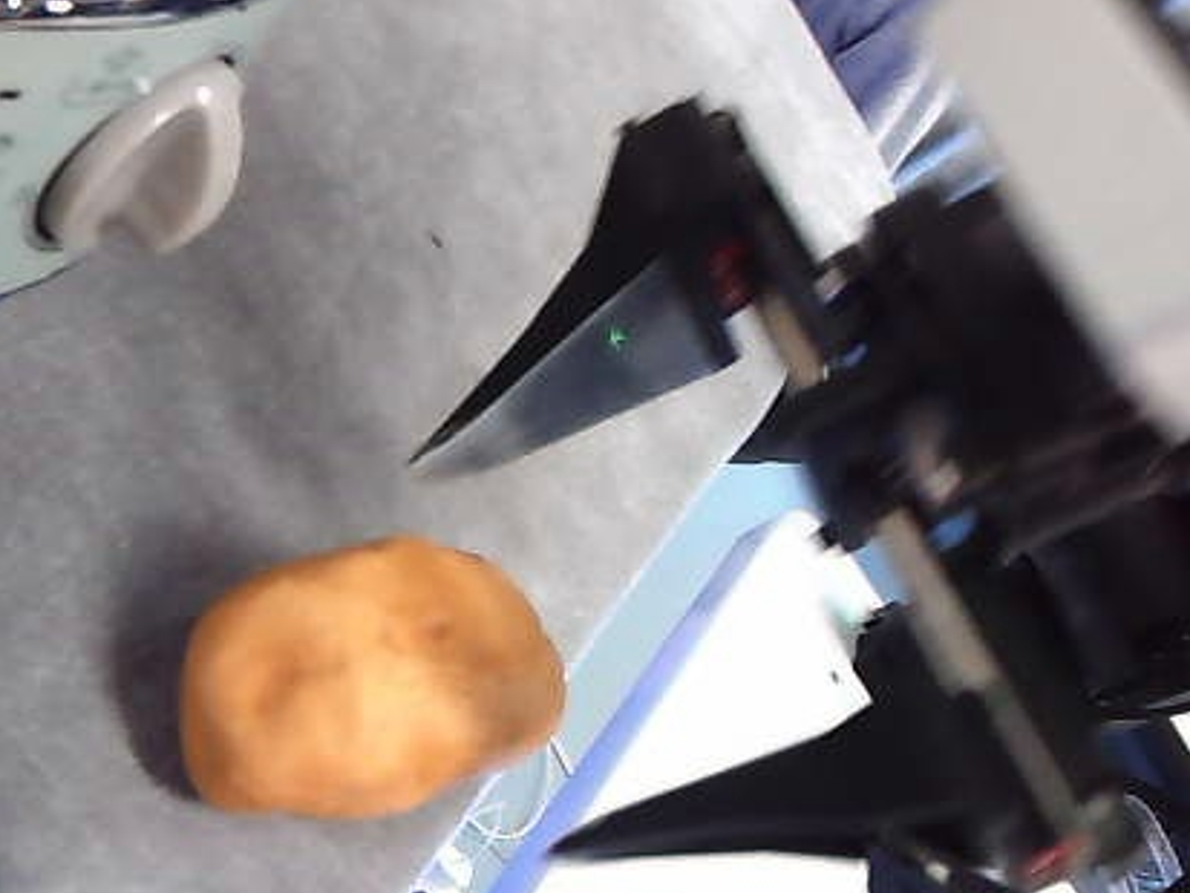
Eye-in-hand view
Q1. How wide must the gripper open to fit around the potato? (in centimeters) Leave out the unit.
A1. 5.5

